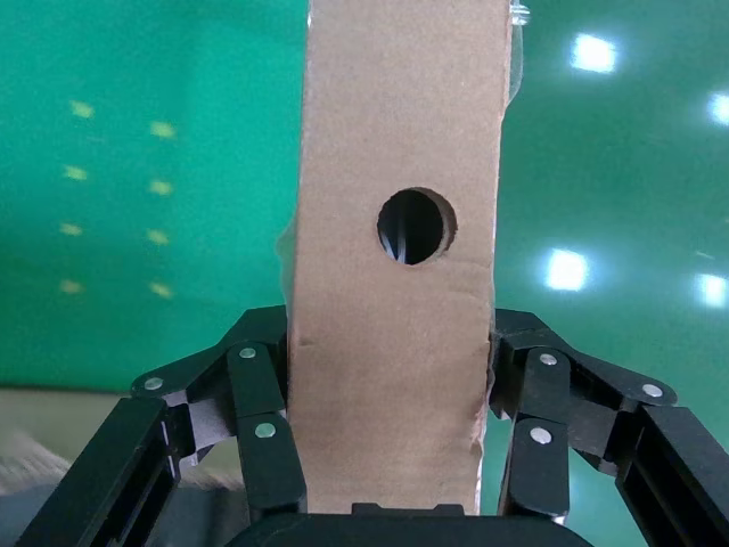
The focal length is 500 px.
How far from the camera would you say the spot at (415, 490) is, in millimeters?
124 mm
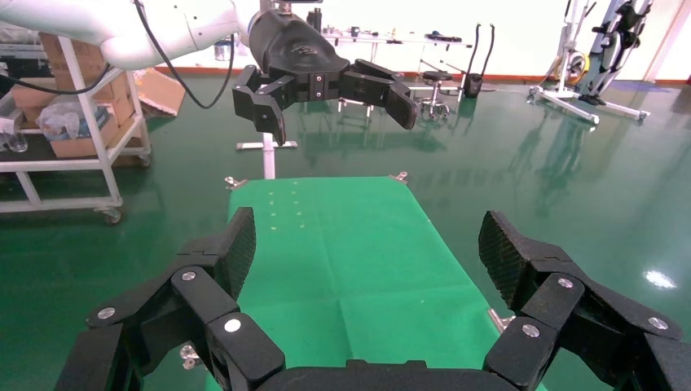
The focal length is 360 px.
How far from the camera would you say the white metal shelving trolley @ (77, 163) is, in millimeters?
1692 mm
